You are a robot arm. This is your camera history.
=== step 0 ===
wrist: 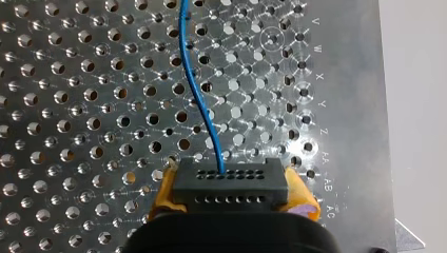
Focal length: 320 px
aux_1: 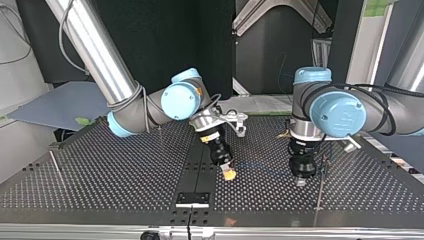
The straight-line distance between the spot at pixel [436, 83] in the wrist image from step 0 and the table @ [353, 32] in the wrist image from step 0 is 78 mm.
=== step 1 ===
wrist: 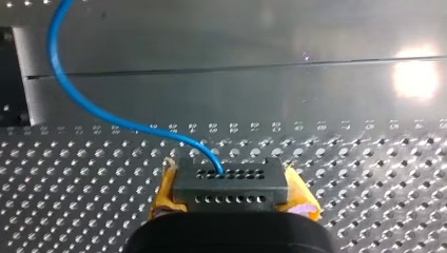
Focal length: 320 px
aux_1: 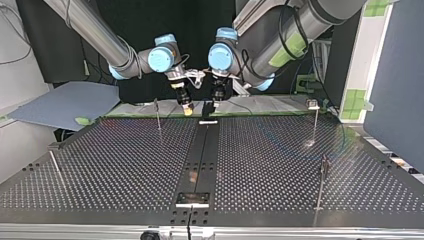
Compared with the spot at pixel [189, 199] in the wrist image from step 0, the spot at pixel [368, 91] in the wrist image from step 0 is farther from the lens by 122 mm.
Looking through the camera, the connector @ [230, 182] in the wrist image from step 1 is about 118 mm away.
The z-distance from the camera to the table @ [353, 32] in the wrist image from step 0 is 234 mm.
